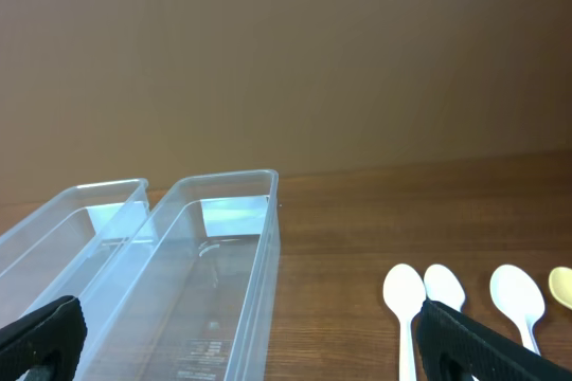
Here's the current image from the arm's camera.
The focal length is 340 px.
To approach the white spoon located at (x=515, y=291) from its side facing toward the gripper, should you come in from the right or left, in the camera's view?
left

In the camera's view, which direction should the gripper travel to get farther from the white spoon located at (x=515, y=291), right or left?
left

